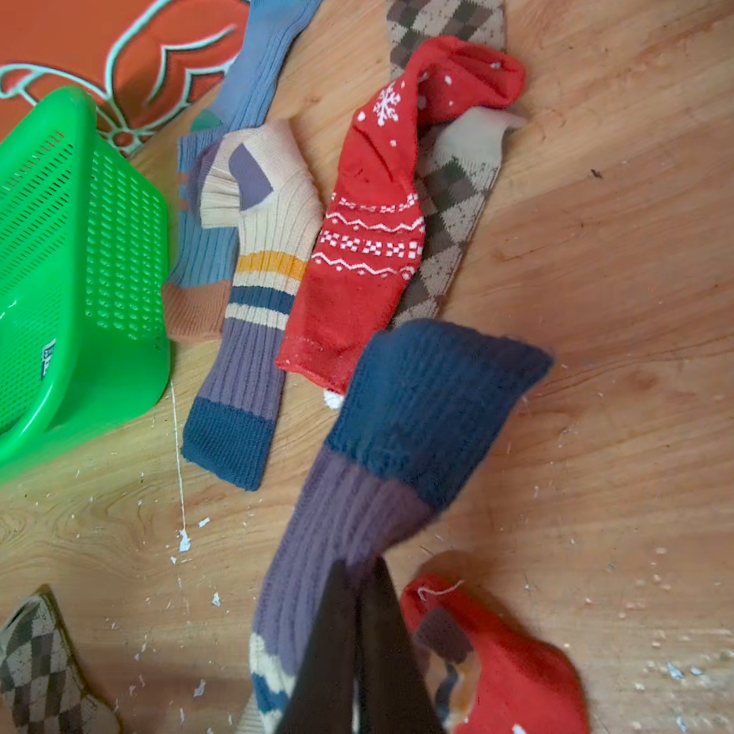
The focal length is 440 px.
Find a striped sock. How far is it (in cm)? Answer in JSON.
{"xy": [258, 184], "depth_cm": 31.3}
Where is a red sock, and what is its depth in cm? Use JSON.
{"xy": [458, 75], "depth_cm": 22.5}
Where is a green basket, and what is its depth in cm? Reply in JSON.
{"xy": [17, 356], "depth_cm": 48.9}
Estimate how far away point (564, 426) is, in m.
0.193
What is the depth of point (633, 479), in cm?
17.5
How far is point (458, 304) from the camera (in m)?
0.235
